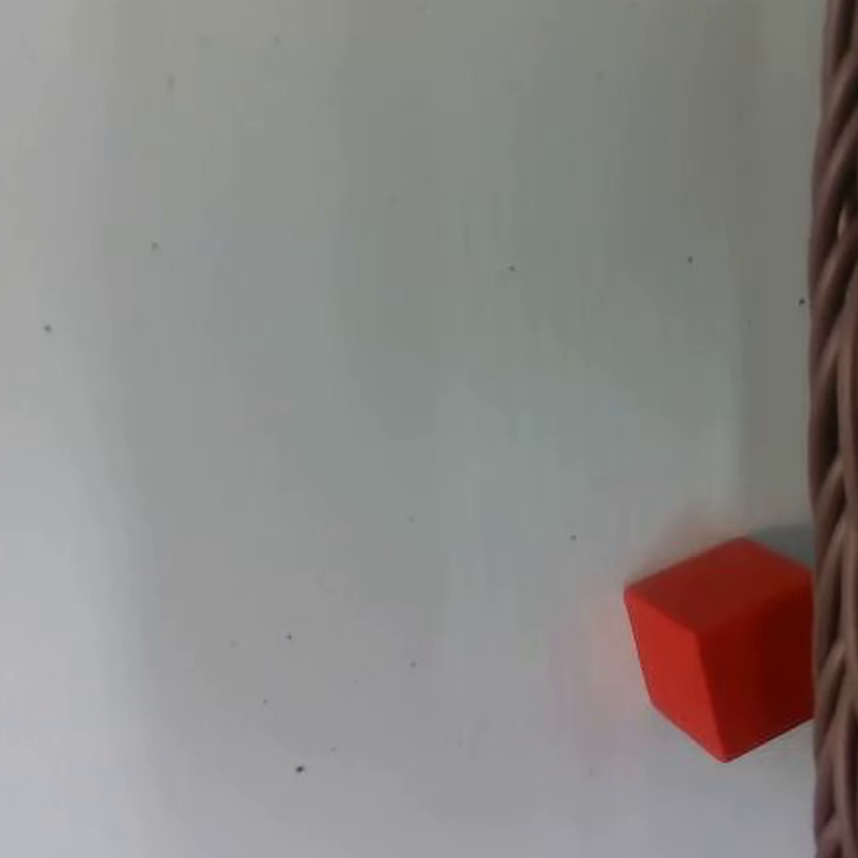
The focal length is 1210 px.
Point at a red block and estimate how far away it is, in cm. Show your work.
Location: (724, 621)
Opposite edges: (696, 558), (774, 735)
Apparent size = √((774 − 696)² + (735 − 558)²) = 193 px
Real size ≈ 3.8 cm
Distance from the camera = focal length × real size ÷ apparent size = 1210 × 3.8 ÷ 193 = 23.8 cm
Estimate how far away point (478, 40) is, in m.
0.220
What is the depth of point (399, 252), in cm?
22.0
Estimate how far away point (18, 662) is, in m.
0.205
